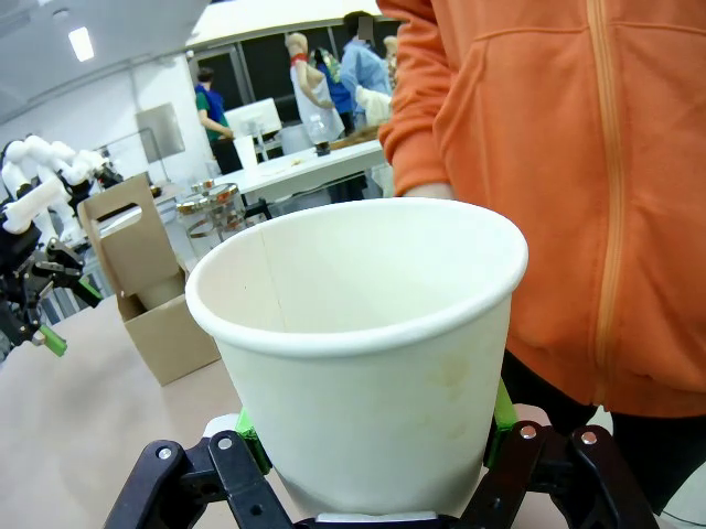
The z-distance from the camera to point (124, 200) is 42.4cm.
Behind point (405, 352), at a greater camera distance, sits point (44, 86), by 361.5cm.
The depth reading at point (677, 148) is 15.7cm.
